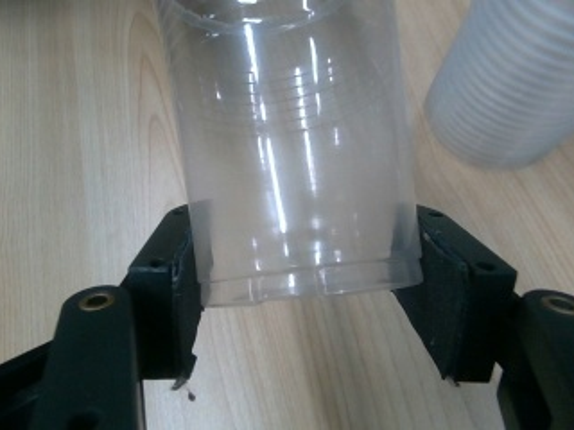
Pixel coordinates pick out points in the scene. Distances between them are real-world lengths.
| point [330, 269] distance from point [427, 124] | 6.6 inches |
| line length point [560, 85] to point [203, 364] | 7.4 inches |
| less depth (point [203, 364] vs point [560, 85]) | point [560, 85] |
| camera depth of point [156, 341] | 3.0 inches |
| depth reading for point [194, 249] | 3.5 inches |
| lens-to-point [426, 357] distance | 7.1 inches |
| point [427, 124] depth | 8.8 inches |
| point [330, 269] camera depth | 3.3 inches |
